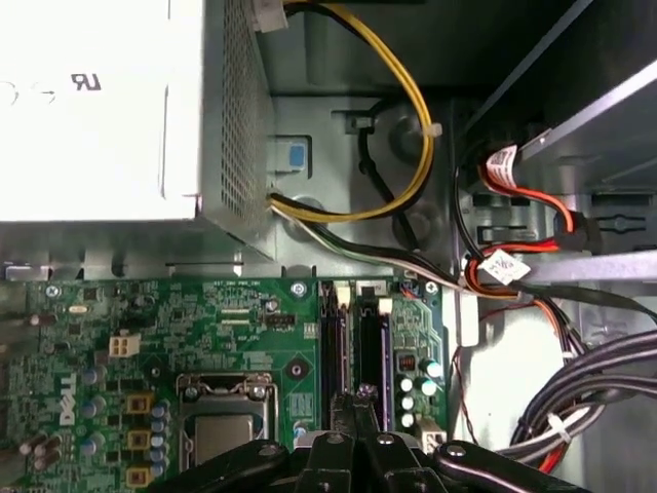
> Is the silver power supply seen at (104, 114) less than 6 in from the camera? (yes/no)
Yes
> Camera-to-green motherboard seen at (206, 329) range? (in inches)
Maybe 8.7 in.
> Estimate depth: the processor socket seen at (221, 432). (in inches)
That's 8.3 in.
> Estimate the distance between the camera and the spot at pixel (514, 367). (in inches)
I'd estimate 9.4 in.
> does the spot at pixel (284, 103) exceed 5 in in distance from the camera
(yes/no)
Yes
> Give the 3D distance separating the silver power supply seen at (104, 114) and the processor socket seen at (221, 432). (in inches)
Around 6.9 in.
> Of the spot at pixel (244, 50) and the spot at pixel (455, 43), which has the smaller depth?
Should be the spot at pixel (244, 50).
